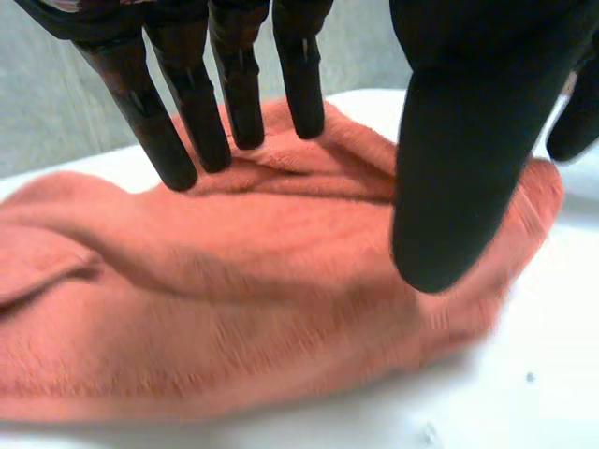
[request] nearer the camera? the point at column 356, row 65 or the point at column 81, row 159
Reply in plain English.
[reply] Between the point at column 81, row 159 and the point at column 356, row 65, the nearer to the camera turns out to be the point at column 81, row 159.
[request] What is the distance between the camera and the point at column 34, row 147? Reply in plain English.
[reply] The image puts the point at column 34, row 147 at a depth of 56.9 centimetres.
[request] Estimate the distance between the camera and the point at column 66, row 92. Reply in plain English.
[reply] The range from the camera to the point at column 66, row 92 is 57.5 centimetres.
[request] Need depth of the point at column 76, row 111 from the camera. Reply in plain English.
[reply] The distance from the camera to the point at column 76, row 111 is 59.0 centimetres.
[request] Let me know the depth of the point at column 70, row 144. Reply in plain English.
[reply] Looking through the camera, the point at column 70, row 144 is about 59.9 centimetres away.
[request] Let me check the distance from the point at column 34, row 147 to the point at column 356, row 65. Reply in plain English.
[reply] The vector from the point at column 34, row 147 to the point at column 356, row 65 has a length of 72.5 centimetres.
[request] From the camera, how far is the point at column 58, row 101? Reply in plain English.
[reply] From the lens, the point at column 58, row 101 is about 57.2 centimetres away.
